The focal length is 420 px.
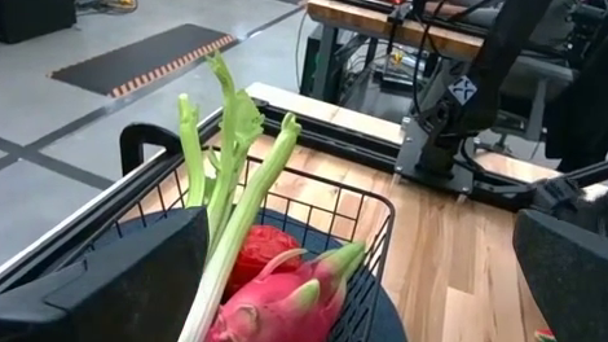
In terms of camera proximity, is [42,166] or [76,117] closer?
[42,166]

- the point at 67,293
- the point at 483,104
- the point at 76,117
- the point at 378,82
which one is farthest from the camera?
the point at 378,82

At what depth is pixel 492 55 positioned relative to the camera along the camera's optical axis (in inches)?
21.56

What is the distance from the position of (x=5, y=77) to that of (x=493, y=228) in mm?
3012

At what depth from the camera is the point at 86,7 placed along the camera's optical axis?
386.9 cm

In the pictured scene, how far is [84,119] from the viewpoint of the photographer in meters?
2.371

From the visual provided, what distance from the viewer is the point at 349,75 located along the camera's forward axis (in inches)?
94.98

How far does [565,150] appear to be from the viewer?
4.791ft

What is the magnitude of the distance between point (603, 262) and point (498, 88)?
21.99 inches

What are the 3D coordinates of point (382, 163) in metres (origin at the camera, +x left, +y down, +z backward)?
(-0.132, -0.012, -0.693)

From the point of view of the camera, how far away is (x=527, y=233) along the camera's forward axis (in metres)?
0.099

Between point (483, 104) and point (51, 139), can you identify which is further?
point (51, 139)

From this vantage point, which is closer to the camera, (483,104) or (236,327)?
(236,327)

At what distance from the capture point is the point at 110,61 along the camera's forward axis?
3031 mm

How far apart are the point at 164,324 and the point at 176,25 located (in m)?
4.106

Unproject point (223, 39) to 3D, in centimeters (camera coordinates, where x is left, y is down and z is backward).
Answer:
(69.9, -114.7, -366.7)

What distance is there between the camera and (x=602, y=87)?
1.282 meters

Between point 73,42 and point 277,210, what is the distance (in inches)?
129.74

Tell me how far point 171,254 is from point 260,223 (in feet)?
1.542

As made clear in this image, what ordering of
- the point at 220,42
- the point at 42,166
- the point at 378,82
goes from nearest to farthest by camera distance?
1. the point at 42,166
2. the point at 378,82
3. the point at 220,42

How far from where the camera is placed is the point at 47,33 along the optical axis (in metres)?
3.288

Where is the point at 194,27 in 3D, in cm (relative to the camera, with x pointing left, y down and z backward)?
(98.1, -129.3, -380.6)

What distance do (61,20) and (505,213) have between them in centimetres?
372.6
